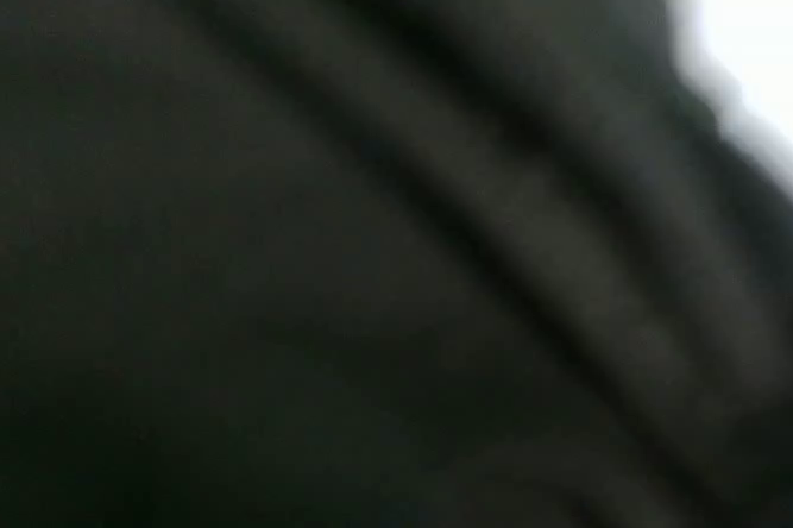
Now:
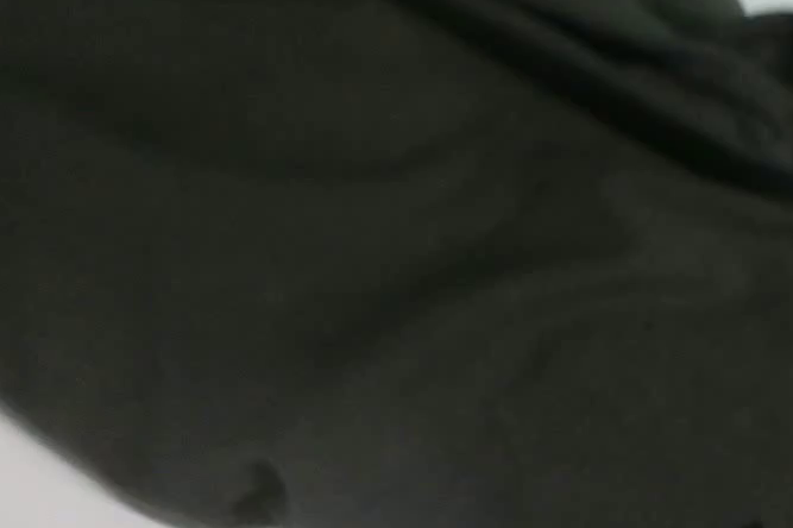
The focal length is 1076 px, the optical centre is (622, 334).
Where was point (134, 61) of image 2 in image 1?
out of view
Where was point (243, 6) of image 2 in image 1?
out of view
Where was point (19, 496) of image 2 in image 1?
out of view
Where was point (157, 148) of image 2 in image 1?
out of view
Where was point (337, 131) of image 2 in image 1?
out of view
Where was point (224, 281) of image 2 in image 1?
out of view
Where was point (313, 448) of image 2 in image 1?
out of view
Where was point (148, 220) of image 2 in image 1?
out of view
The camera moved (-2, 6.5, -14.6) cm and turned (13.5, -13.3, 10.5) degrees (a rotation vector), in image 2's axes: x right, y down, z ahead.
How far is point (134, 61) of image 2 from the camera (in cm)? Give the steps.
In image 1: out of view, so can't triangulate
Depth ≈ 31.9 cm
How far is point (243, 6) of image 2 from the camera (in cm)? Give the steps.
In image 1: out of view, so can't triangulate
Depth ≈ 32.5 cm
